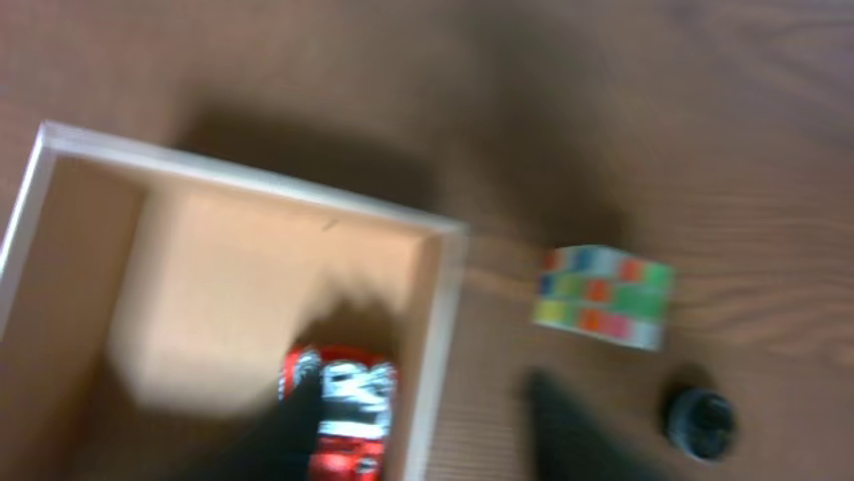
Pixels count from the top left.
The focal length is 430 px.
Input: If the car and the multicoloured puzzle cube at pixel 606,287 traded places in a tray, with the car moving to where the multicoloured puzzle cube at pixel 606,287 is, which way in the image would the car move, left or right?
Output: right
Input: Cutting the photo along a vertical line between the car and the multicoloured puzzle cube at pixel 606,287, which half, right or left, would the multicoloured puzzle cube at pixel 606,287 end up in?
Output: right
